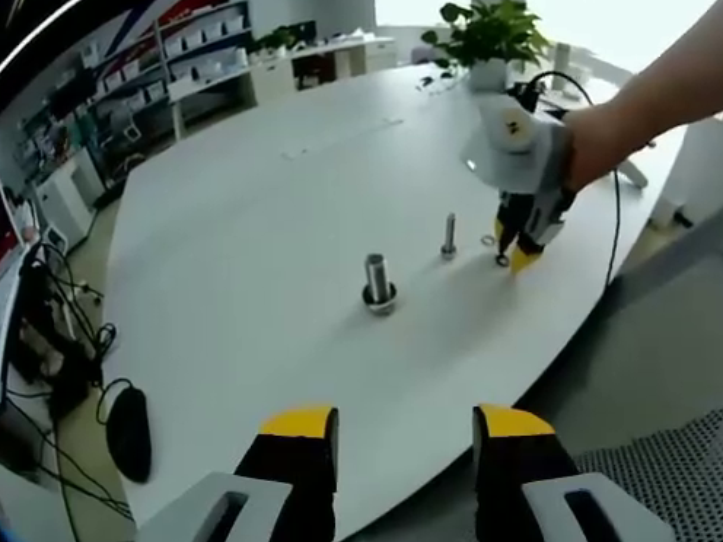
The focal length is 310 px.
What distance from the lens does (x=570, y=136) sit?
0.633 ft

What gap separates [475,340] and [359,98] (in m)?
0.868

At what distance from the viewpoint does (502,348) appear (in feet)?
0.895

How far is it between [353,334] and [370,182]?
286 millimetres

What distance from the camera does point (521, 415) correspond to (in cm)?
8.3

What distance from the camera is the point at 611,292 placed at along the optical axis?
0.289 metres

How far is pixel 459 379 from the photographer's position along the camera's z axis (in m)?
0.261

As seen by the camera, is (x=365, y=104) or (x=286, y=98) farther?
(x=286, y=98)

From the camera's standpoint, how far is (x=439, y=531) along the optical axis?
0.567 ft

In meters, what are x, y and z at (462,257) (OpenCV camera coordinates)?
(0.122, -0.017, 0.361)

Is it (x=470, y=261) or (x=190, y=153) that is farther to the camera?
(x=190, y=153)

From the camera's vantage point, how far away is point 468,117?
682 mm

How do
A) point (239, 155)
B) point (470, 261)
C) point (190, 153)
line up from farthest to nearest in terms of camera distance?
point (190, 153)
point (239, 155)
point (470, 261)

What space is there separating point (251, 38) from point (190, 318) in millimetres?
5546

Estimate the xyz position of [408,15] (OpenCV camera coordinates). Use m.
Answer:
(0.483, -3.315, 2.956)

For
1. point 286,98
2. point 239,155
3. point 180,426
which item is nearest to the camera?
point 180,426

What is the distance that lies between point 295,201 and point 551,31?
9.296 ft

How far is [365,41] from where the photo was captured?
2.732 metres

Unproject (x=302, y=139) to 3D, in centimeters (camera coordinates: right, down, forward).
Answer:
(-14.7, -31.2, 68.3)

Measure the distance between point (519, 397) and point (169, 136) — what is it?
523.7 centimetres

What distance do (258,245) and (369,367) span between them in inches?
9.85

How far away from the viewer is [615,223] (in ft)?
1.199

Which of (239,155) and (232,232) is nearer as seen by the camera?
(232,232)
